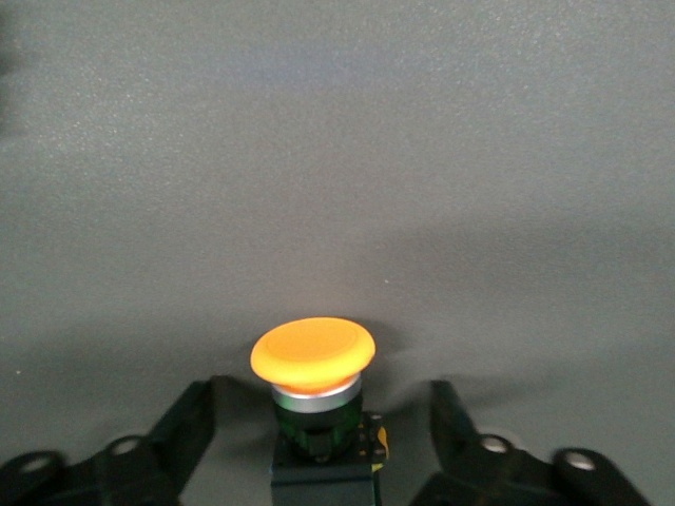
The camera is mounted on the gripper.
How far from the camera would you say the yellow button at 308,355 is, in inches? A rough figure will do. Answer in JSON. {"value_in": 5}
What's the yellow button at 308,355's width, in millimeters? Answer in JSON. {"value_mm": 39}
